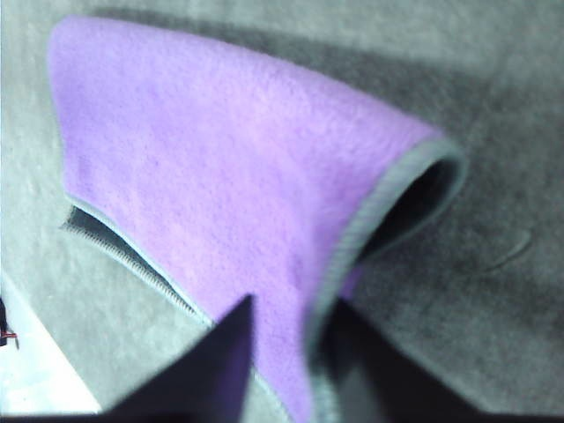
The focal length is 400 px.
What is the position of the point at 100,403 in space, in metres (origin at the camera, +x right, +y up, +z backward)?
(-0.142, -0.145, -0.301)

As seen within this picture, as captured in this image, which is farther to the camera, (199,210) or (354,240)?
(199,210)

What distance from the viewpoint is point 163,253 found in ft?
0.630

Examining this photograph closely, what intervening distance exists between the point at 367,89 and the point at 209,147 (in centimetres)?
6.3

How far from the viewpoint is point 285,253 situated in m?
0.133

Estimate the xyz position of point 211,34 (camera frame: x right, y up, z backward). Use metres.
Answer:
(-0.031, 0.071, -0.162)

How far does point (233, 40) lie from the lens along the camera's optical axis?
0.153 meters

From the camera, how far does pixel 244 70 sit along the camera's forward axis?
0.405ft

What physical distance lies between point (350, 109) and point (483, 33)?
1.40 inches

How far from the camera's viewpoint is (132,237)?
211 mm

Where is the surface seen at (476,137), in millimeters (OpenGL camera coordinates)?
(46, 18, -99)

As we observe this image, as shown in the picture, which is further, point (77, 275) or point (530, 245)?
point (77, 275)

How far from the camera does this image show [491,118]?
3.81 inches

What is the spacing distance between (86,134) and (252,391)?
0.160 meters

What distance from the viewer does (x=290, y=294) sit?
0.134m

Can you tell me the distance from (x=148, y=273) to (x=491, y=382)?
6.47 inches

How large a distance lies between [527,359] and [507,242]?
2.9cm

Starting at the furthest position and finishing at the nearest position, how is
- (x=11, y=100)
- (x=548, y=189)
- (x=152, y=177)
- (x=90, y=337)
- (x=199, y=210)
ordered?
(x=11, y=100), (x=90, y=337), (x=152, y=177), (x=199, y=210), (x=548, y=189)

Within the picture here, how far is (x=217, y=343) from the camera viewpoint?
9.1cm

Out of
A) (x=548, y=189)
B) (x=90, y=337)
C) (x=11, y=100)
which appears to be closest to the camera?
(x=548, y=189)

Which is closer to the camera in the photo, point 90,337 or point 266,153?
point 266,153

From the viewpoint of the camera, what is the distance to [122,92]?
177 millimetres

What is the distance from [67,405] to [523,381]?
39.2 cm
